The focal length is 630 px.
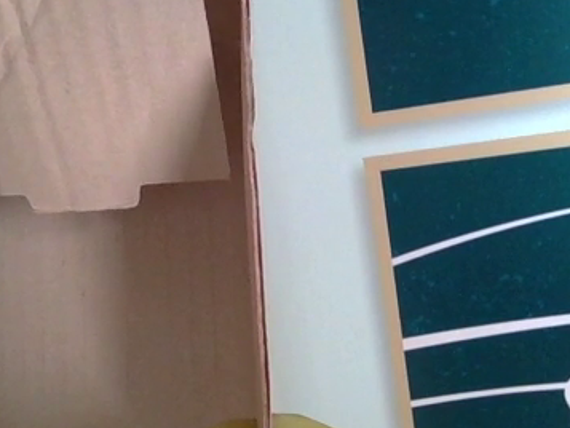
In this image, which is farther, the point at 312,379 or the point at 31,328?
the point at 312,379

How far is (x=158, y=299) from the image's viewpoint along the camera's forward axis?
0.120 metres

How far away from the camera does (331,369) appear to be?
1.719 feet

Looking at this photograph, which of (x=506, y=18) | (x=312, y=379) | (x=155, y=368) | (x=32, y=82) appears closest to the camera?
(x=32, y=82)

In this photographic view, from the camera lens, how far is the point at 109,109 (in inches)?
3.90

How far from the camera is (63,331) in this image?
0.400ft

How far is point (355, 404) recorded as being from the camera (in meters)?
0.531

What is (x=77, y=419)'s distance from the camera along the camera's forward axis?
0.119 metres

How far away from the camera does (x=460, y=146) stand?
45.6 centimetres

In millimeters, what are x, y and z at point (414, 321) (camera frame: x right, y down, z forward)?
(101, 85, 502)

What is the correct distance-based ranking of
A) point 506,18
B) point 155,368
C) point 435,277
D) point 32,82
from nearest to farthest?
point 32,82
point 155,368
point 506,18
point 435,277

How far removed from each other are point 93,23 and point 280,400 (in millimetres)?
486

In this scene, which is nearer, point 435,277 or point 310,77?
point 310,77

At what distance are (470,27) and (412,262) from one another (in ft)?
0.570

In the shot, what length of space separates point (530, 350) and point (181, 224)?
1.448ft

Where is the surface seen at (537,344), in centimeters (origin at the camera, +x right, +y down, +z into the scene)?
(19.4, 10.0, 49.3)

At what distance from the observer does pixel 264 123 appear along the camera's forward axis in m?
0.469

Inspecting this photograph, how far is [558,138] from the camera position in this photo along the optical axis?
1.460 ft

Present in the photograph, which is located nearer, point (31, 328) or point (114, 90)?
point (114, 90)

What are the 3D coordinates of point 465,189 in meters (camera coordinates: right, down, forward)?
(0.130, -0.018, 0.465)

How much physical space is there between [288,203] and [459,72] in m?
0.154

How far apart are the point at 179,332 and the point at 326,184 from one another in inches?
14.40

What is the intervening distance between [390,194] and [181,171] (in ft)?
1.240
